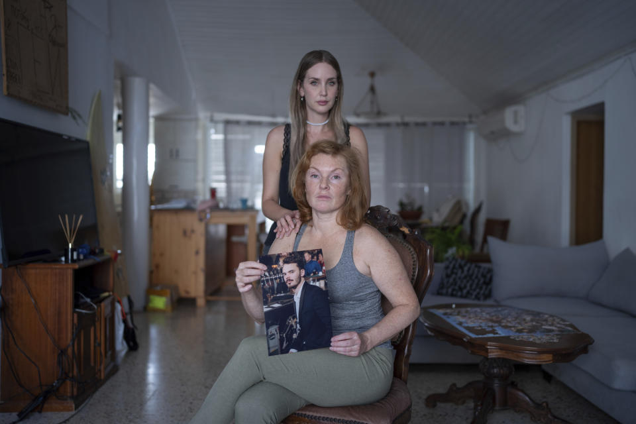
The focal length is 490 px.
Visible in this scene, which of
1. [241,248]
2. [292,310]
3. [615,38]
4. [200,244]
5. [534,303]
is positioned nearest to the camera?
[292,310]

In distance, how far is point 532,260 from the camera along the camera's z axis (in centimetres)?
343

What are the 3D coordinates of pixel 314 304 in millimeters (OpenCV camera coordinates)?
(-10, 250, 1338)

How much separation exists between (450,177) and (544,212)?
285 cm

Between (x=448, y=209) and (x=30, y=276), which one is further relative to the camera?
(x=448, y=209)

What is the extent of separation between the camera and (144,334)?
149 inches

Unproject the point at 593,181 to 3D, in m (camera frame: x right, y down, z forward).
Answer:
(2.74, -0.31, 4.91)

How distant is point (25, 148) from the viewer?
8.13 ft

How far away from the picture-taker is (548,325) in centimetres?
223

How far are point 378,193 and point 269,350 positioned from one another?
7.18 m

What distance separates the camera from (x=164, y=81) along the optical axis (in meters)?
5.66

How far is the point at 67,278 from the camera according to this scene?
2463mm

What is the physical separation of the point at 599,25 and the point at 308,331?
3.63 m

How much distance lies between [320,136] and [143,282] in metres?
3.39

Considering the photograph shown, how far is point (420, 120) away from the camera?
326 inches

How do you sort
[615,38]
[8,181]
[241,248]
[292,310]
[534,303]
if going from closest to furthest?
[292,310]
[8,181]
[534,303]
[615,38]
[241,248]

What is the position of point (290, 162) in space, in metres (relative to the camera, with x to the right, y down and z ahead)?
(-0.10, -0.18, 1.84)

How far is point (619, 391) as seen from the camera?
2.19 meters

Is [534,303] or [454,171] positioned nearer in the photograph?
[534,303]

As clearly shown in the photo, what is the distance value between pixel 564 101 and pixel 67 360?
4.83 m

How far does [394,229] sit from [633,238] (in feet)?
9.14

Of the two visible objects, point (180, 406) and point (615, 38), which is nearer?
point (180, 406)

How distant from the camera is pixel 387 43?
6.25 meters
